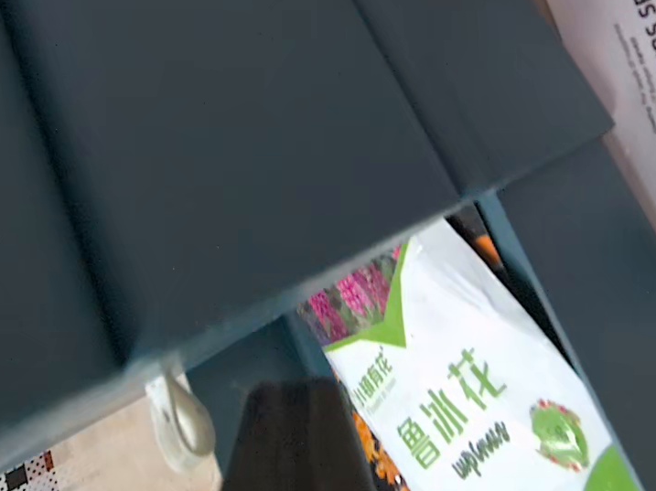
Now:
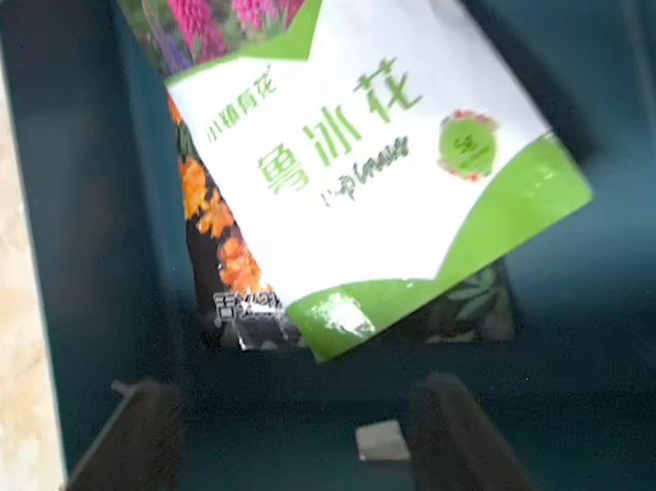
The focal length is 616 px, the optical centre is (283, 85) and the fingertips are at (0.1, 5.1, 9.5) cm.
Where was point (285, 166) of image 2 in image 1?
[418, 437]
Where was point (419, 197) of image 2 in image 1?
[532, 480]
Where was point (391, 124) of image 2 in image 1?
[487, 410]
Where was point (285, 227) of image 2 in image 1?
[437, 489]
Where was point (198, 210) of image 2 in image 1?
[374, 458]
